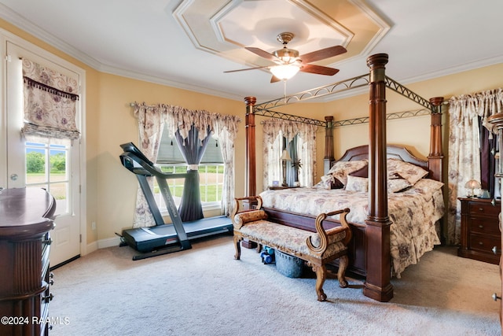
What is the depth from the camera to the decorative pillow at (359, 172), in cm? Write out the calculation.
Opposite edges: (348, 174), (368, 174)
Real size across the view ~ 34.7 cm
Size in the image = 368 - 348 = 20 px
Focal length ~ 240 px
Distance from the camera = focal length * real size / size in the image = 240 * 34.7 / 20 = 416.4 cm
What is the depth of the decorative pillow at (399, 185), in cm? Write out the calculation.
Opposite edges: (387, 187), (411, 185)
Real size across the view ~ 34.4 cm
Size in the image = sqrt((411 - 387)**2 + (187 - 185)**2) = 24 px
Distance from the camera = focal length * real size / size in the image = 240 * 34.4 / 24 = 344.0 cm
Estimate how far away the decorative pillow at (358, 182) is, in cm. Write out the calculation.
Opposite edges: (346, 183), (368, 183)
Real size across the view ~ 35.9 cm
Size in the image = 368 - 346 = 22 px
Distance from the camera = focal length * real size / size in the image = 240 * 35.9 / 22 = 391.6 cm
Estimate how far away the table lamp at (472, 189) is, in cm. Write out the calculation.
Opposite edges: (472, 178), (472, 197)
Real size across the view ~ 25.4 cm
Size in the image = 197 - 178 = 19 px
Distance from the camera = focal length * real size / size in the image = 240 * 25.4 / 19 = 320.8 cm
